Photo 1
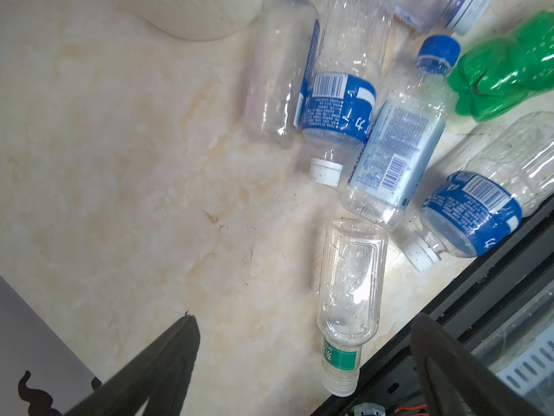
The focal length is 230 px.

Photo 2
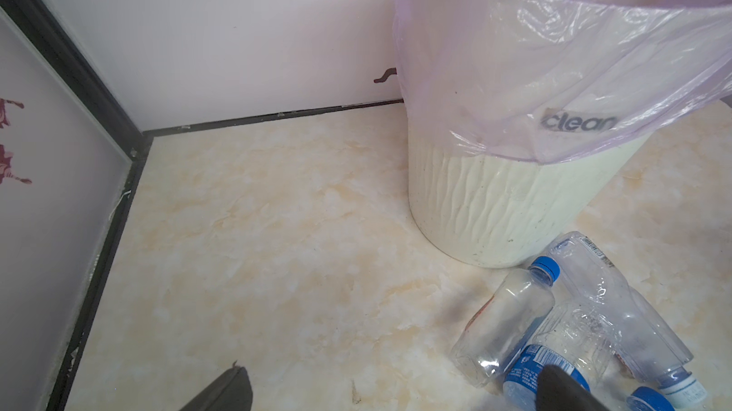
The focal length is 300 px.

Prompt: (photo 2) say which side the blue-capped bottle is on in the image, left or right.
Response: right

